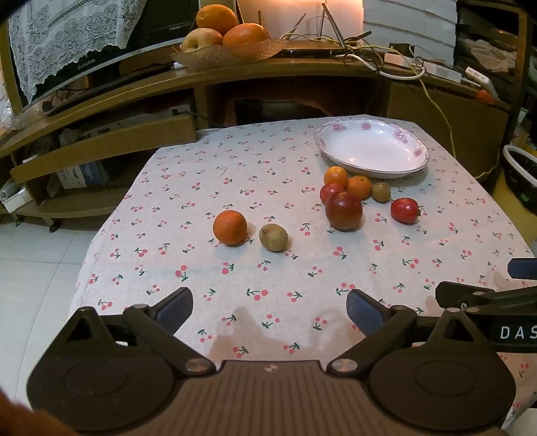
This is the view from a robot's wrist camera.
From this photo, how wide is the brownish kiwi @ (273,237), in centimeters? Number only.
2.9
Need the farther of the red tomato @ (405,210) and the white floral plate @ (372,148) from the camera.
white floral plate
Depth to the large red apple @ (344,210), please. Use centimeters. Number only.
24.2
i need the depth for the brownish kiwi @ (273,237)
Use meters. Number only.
0.236
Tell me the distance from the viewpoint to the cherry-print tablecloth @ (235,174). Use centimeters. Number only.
35.0
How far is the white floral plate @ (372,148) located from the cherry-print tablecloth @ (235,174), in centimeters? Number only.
22.4
